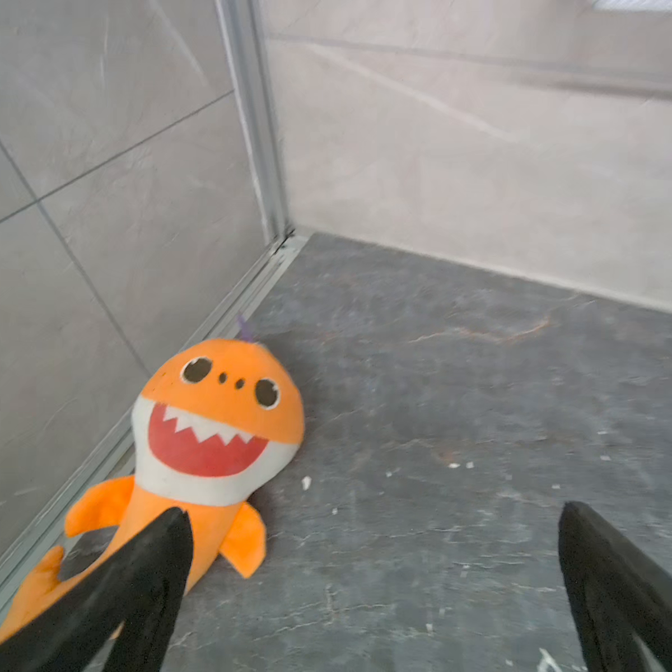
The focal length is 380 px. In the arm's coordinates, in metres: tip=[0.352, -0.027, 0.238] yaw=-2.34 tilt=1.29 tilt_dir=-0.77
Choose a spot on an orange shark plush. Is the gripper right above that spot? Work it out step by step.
Orange shark plush: at (218, 424)
Where the gripper would land: (364, 670)
Offset right in the picture: about -0.104 m
Offset up in the picture: about 0.111 m
Picture right, in the arm's axes = (cos(yaw), sin(yaw)) = (cos(-2.34), sin(-2.34)) = (-0.696, -0.718)
Picture up, in the arm's axes = (-sin(yaw), cos(yaw)) = (0.718, -0.696)
Move = offset right * picture right + offset up * picture up = -0.104 * (-0.696, -0.718) + 0.111 * (0.718, -0.696) = (0.152, -0.003) m
Goal = tip + move = (0.352, -0.027) + (0.152, -0.003) = (0.504, -0.030) m
Length of the move = sqrt(0.152^2 + (-0.003)^2) = 0.152 m
Lined up (within 0.02 m)? 0.152 >= 0.02, so no
